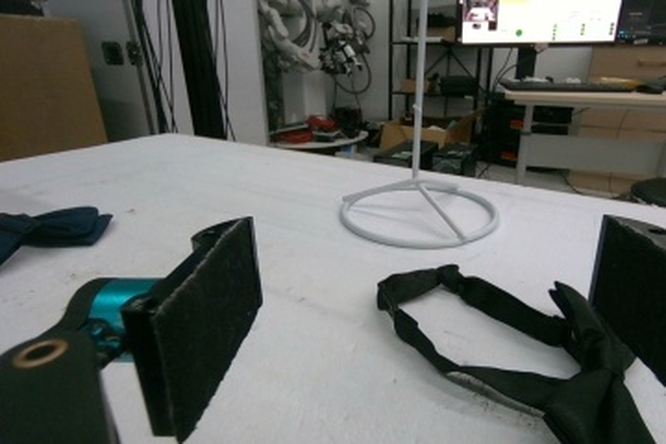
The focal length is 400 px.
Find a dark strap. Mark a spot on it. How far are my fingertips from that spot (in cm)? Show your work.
Where the fingertips would meet: at (415, 251), depth ≈ 11.2 cm
Dark strap: at (585, 404), depth ≈ 14.3 cm
Forward = object depth − fingertip depth = 14.3 − 11.2 = 3.1 cm
Right of the fingertips ≈ 6.4 cm
Down from the fingertips ≈ 5.7 cm
Distance = √(forward² + right² + down²) = √(3.1² + 6.4² + 5.7²) = 9.1 cm
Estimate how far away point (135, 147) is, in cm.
59.3
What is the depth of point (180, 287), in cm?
6.4
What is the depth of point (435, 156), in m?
1.848
